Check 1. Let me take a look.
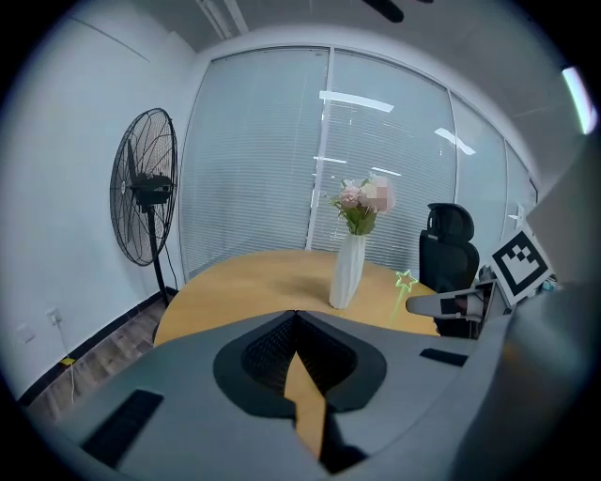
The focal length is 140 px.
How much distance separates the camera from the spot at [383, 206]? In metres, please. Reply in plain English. Depth: 0.278 metres.
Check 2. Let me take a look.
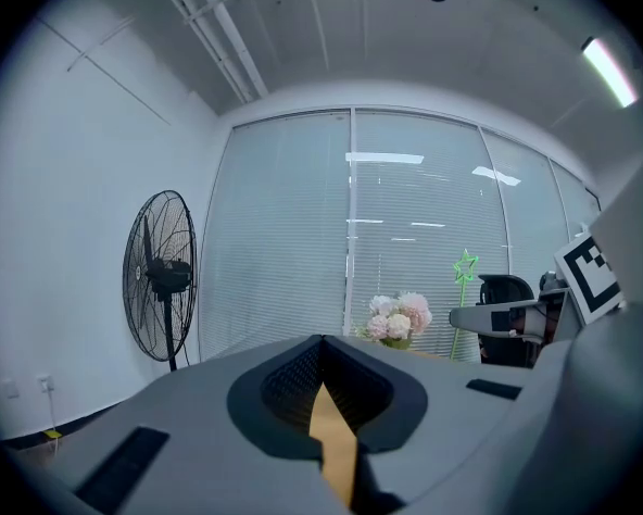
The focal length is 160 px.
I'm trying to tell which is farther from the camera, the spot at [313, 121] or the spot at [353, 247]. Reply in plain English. Farther: the spot at [313, 121]
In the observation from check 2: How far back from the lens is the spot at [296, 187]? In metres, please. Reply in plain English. Maybe 1.047 metres.
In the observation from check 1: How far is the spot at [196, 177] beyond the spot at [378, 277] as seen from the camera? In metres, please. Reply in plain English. Estimated 0.302 metres.
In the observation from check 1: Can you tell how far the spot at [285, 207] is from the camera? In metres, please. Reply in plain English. About 0.920 metres.
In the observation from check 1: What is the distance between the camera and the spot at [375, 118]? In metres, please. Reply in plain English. 0.729 metres.
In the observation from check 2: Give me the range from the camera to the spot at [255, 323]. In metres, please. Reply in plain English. About 1.002 metres from the camera.
